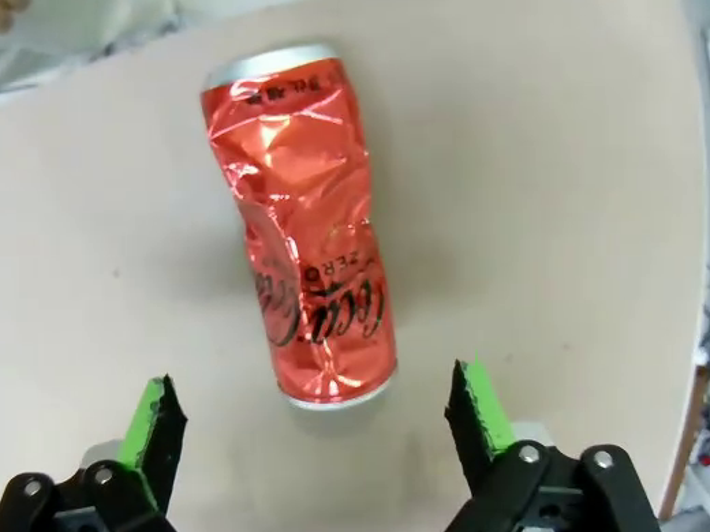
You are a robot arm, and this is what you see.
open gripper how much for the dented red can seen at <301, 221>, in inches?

~1.8 in

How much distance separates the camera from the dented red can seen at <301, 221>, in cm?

~15.7 cm

